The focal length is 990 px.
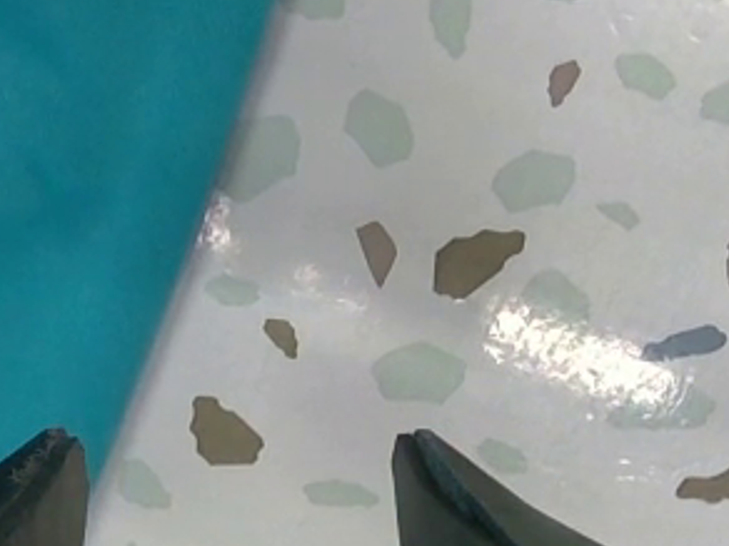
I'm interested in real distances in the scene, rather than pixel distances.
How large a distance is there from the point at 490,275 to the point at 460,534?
0.10 metres

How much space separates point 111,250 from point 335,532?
84 mm

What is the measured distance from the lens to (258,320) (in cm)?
21.2

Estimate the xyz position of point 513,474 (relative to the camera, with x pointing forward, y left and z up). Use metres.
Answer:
(0.220, -0.032, -0.045)

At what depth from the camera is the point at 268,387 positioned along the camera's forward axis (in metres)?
0.22

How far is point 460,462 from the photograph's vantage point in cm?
12.9

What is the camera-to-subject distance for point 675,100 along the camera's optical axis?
193mm

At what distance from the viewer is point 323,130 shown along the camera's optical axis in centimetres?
19.9

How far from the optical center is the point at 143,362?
216 mm

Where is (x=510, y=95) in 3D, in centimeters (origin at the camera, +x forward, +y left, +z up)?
(19.5, -2.7, 3.4)

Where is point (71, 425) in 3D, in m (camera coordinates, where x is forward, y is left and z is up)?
(0.217, 0.067, -0.035)

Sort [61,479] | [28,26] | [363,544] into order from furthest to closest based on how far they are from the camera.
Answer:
[363,544]
[28,26]
[61,479]

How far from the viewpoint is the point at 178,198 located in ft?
0.65

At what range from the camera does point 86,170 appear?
19.6cm

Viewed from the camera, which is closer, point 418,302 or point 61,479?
point 61,479

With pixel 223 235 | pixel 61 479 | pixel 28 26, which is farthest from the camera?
pixel 223 235

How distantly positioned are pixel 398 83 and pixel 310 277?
44 millimetres

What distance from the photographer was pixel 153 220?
20.0cm

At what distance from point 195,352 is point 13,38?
0.249ft

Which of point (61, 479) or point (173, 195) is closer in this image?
point (61, 479)

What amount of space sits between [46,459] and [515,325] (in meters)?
0.11
